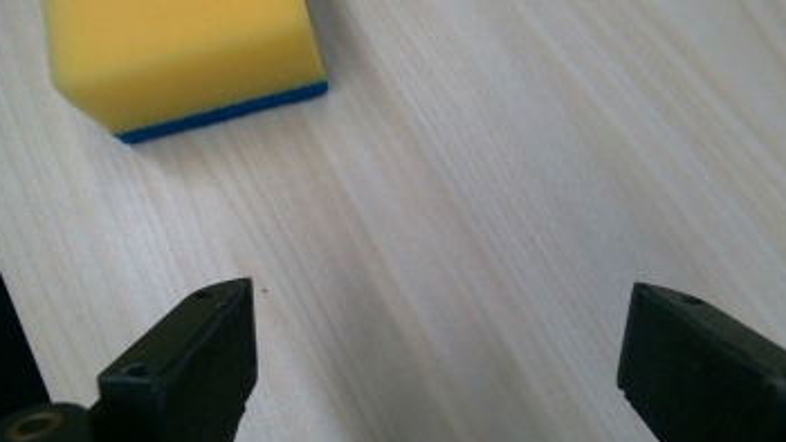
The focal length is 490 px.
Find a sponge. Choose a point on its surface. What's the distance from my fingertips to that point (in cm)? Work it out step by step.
Where the fingertips would meet: at (428, 297), depth ≈ 11.2 cm
Sponge: at (167, 66), depth ≈ 12.7 cm
Forward = object depth − fingertip depth = 12.7 − 11.2 = 1.5 cm
Right of the fingertips ≈ -6.7 cm
Down from the fingertips ≈ -6.0 cm
Straight-line distance = √(forward² + right² + down²) = √(1.5² + (-6.7)² + (-6.0)²) = 9.1 cm
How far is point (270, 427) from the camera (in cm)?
14.0
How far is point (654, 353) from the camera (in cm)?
8.5
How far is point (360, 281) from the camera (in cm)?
14.7
